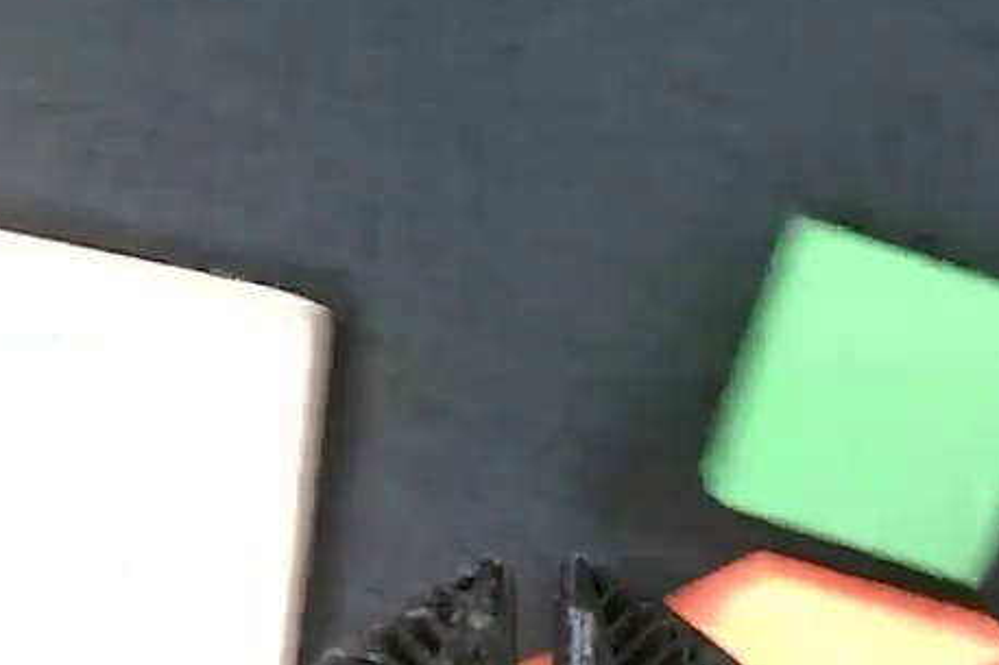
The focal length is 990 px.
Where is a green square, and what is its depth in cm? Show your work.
Location: (906, 387)
Opposite edges: (856, 545), (949, 263)
Size in the image = √((949 - 856)² + (545 - 263)²) = 297 px
Actual size ≈ 3.7 cm
Distance from the camera = focal length × actual size / size in the image = 990 × 3.7 / 297 = 12.3 cm
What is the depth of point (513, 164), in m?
0.120
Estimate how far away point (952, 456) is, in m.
0.124
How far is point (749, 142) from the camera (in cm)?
11.9
